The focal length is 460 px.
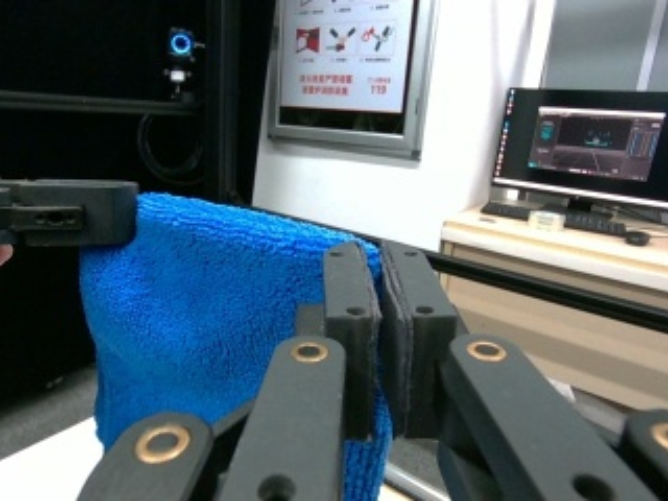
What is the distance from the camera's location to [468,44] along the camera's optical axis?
1.407 m

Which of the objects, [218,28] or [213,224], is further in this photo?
[218,28]

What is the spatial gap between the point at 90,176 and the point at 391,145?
0.937m

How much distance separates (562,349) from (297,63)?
1.288 metres

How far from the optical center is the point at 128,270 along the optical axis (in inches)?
7.23

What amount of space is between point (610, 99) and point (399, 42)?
2.350 ft

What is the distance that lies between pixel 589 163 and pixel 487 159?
334 millimetres

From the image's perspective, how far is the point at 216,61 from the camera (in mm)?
1421

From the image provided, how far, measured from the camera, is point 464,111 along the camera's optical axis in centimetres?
146.2

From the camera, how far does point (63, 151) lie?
1283 millimetres

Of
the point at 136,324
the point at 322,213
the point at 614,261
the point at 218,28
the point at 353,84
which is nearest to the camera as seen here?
the point at 136,324

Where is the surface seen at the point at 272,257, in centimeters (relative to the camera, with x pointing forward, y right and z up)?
(13.3, -1.8, -0.2)

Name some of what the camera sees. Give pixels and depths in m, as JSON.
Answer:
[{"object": "blue towel", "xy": [199, 303], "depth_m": 0.166}]

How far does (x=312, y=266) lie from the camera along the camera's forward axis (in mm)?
122

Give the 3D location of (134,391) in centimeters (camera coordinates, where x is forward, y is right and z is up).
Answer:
(19.5, -8.6, -6.1)

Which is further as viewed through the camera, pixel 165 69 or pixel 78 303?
pixel 78 303

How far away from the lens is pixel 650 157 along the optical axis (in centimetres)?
143.0

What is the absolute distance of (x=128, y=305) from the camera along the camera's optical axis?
0.182 m
